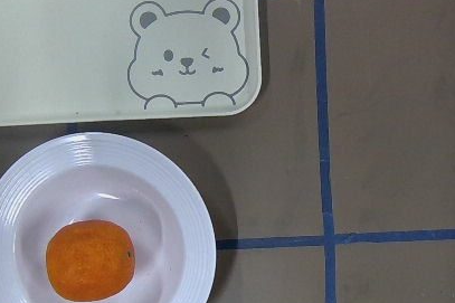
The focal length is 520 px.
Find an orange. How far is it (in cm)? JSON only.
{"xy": [89, 253], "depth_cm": 43.9}
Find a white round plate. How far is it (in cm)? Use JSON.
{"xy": [82, 177], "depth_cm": 48.3}
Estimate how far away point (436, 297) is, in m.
0.504
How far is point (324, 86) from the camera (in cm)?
49.3
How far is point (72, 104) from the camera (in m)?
0.499
